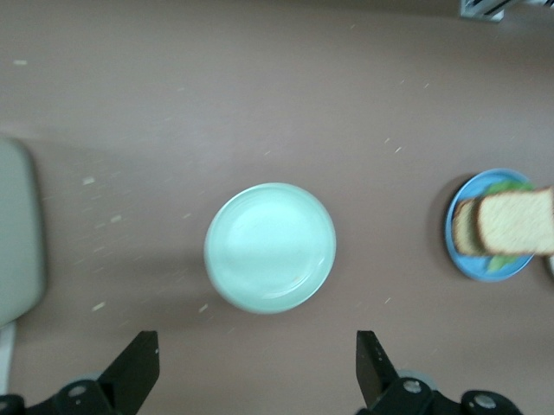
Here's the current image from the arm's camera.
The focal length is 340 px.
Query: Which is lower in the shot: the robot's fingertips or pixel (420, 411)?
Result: pixel (420, 411)
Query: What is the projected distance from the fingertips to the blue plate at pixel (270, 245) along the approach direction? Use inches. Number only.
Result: 14.5
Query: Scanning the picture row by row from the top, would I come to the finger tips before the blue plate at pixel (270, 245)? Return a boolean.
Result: false
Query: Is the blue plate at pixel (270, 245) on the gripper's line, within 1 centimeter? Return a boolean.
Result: false
